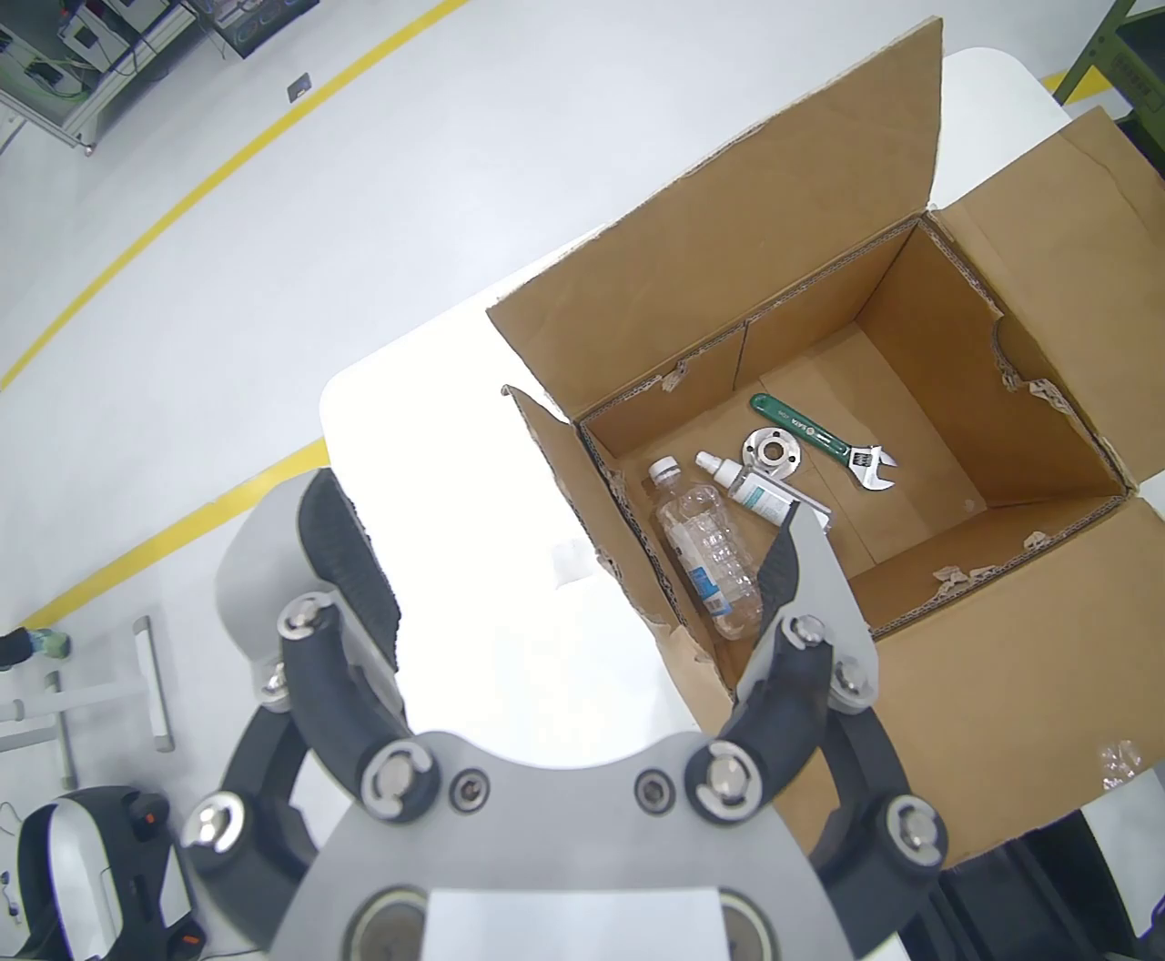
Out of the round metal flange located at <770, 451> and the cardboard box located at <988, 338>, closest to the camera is the cardboard box.
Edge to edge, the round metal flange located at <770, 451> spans 6 cm.
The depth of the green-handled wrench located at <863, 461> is 43 cm.
